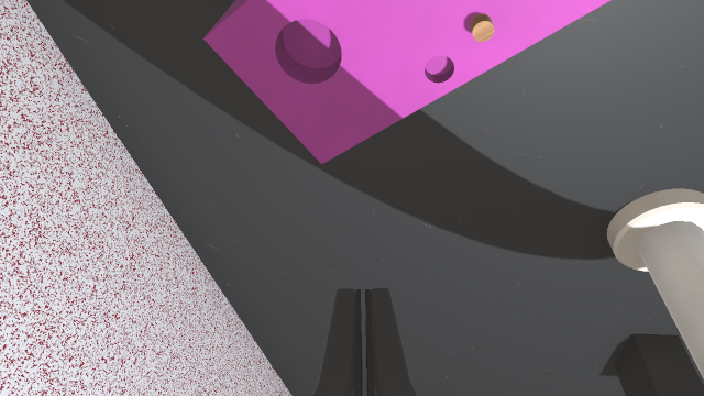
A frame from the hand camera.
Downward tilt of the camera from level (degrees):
48
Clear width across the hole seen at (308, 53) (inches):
1.5
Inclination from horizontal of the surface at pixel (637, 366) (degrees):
90
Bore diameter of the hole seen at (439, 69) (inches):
0.7
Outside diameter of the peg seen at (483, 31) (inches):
0.4
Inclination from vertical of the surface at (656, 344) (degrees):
0
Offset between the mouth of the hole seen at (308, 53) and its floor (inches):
0.8
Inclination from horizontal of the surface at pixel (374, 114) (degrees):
0
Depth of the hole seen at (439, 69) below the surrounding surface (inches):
0.4
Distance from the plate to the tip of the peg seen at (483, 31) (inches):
0.4
